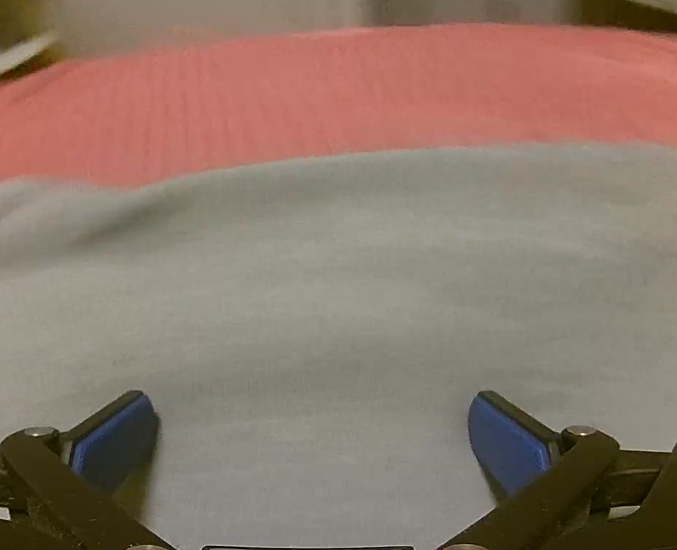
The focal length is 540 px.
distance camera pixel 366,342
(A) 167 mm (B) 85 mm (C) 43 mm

A

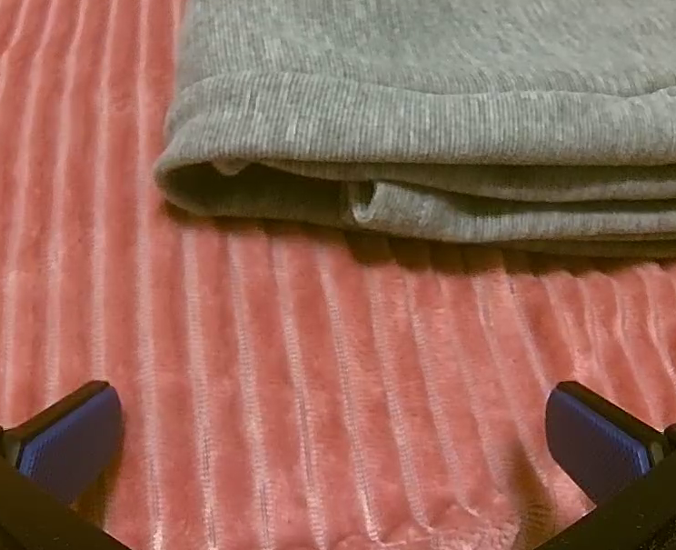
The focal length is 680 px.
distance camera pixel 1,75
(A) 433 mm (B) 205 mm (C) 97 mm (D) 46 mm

B

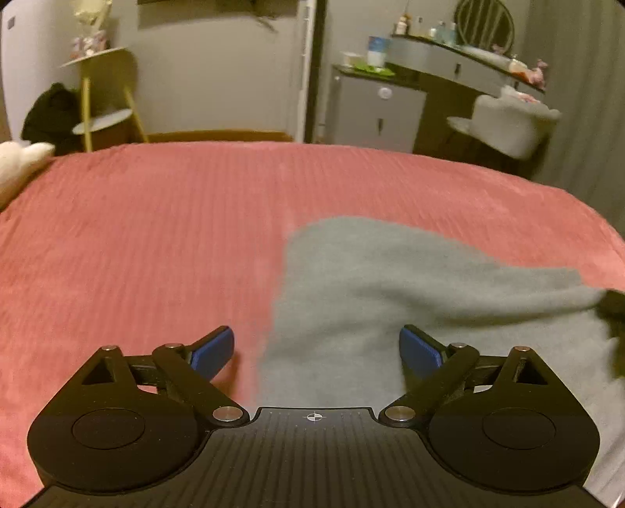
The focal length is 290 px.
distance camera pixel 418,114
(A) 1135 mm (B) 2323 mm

A

